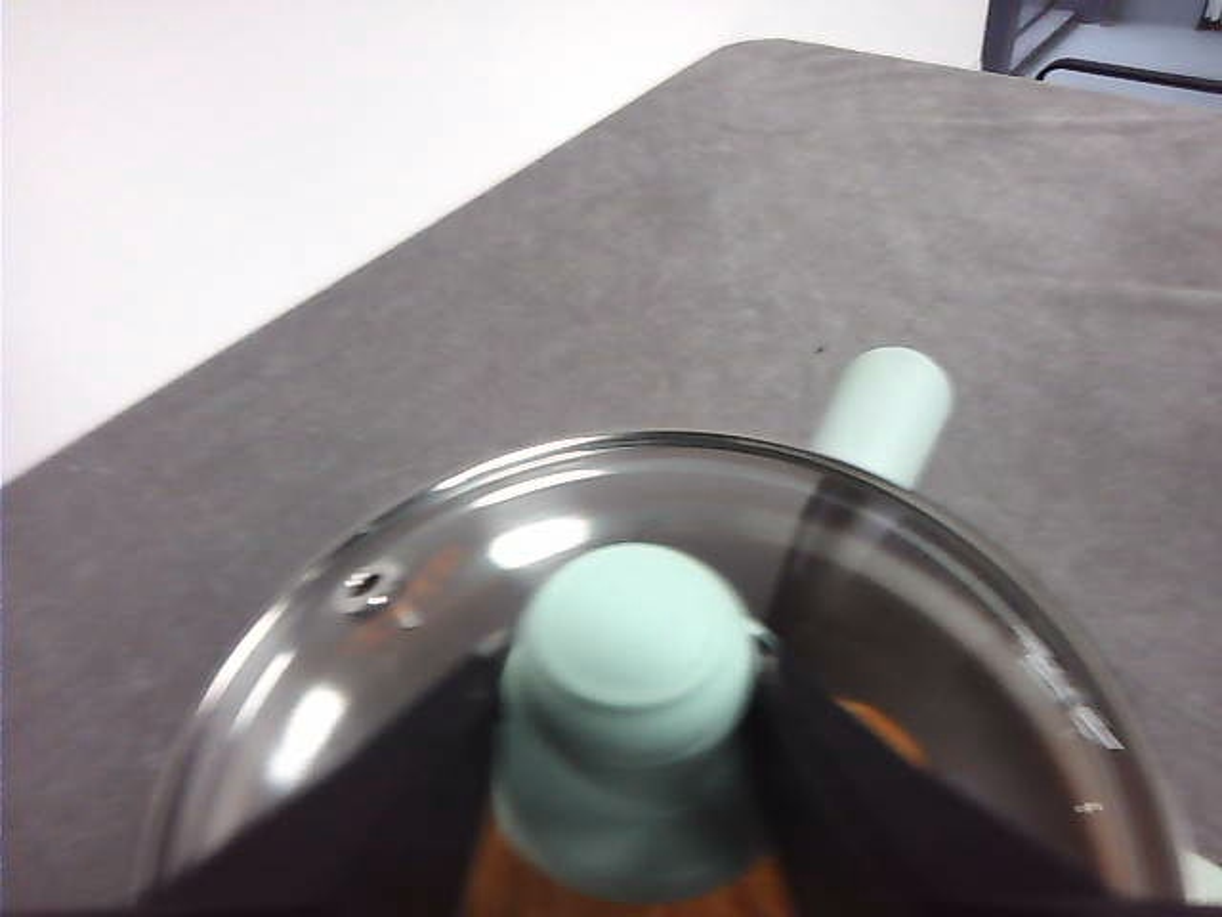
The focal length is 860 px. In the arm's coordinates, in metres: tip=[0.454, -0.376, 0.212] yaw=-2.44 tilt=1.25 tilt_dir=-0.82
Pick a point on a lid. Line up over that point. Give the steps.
Lid: pixel (905, 616)
Spot straight below the gripper: (632, 667)
Offset right in the image ≈ 0.050 m
Offset up in the image ≈ 0.043 m
Image right, in the arm's axes = (cos(yaw), sin(yaw)) = (cos(-2.44), sin(-2.44)) = (-0.764, -0.645)
Image up, in the arm's axes = (-sin(yaw), cos(yaw)) = (0.645, -0.764)
Move = offset right * image right + offset up * image up = 0.050 * (-0.764, -0.645) + 0.043 * (0.645, -0.764) = (-0.010, -0.065) m
New position = tip + move = (0.454, -0.376) + (-0.010, -0.065) = (0.444, -0.441) m
Length of the move = sqrt((-0.010)^2 + (-0.065)^2) = 0.066 m
Lined up already (within 0.02 m)? 0.066 >= 0.02, so no
